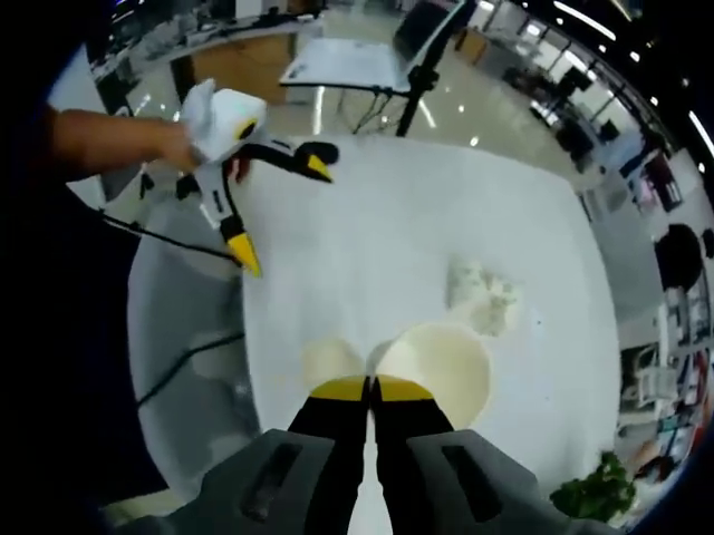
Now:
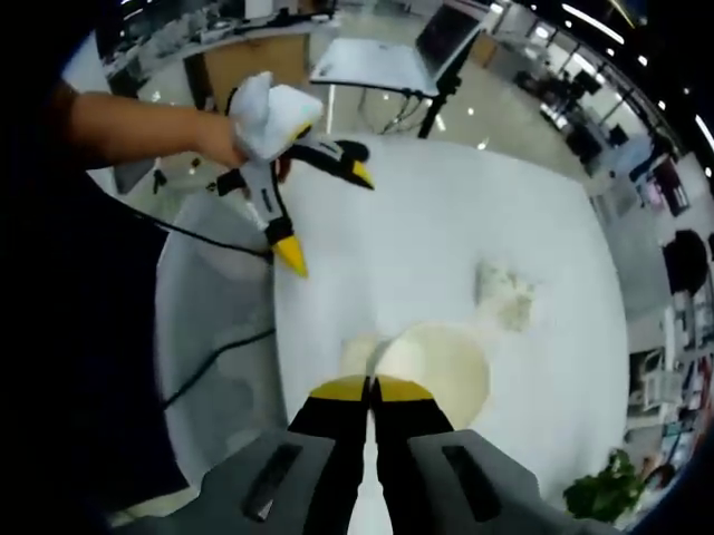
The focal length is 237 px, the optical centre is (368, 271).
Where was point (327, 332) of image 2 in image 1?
[292, 334]
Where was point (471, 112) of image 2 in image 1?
[461, 109]
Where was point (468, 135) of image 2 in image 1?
[454, 132]
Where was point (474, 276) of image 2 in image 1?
[446, 277]
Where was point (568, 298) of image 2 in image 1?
[551, 297]
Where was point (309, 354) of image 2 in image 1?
[276, 356]
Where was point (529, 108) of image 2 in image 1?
[519, 105]
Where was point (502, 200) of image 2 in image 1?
[480, 197]
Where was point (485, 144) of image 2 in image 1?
[477, 141]
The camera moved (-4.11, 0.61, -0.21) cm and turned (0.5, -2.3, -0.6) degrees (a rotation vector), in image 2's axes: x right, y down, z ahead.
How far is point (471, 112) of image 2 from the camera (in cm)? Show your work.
Same point in image 1: (461, 109)
Lens distortion: too large to triangulate
Depth ≈ 208.3 cm
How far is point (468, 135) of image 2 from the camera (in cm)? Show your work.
Same point in image 1: (454, 132)
Lens distortion: too large to triangulate
Depth ≈ 186.0 cm
